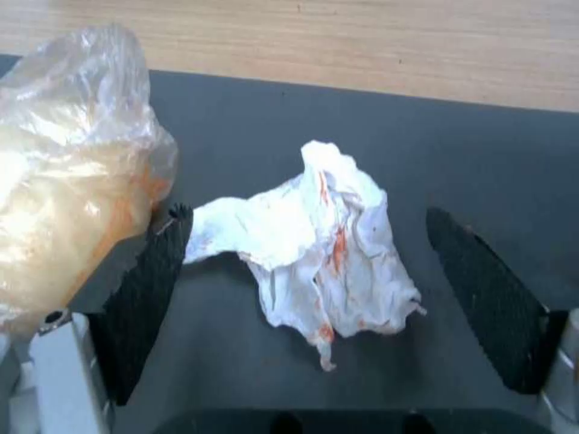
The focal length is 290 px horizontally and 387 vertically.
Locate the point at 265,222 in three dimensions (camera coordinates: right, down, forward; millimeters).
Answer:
(-10, 1, 128)

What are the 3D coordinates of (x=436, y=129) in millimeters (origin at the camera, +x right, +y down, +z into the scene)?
(97, -43, 190)

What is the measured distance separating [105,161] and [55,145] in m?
0.014

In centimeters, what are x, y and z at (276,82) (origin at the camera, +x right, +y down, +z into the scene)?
(-0.9, -7.3, 20.9)

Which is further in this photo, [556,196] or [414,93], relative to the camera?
[414,93]

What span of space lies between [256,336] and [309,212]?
0.044 metres

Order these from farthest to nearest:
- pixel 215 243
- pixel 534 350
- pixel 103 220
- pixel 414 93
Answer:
pixel 414 93 → pixel 215 243 → pixel 103 220 → pixel 534 350

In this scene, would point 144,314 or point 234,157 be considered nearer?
point 144,314

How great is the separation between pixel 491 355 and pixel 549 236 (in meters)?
0.097

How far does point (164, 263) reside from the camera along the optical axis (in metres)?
0.097

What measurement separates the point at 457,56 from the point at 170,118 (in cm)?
22.6

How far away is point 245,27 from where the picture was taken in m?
0.260

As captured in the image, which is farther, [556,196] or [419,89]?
[419,89]

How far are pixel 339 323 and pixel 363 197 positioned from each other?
40 mm

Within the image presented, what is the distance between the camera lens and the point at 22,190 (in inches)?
3.59

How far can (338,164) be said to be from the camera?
0.129 meters

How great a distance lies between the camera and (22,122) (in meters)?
0.089

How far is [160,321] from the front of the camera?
9.5 cm

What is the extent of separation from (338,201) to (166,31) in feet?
0.698

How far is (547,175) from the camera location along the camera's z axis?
0.167 meters

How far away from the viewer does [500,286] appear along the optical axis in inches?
3.25

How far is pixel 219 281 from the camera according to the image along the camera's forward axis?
0.131 m

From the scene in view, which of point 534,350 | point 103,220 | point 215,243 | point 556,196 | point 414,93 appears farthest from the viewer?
point 414,93
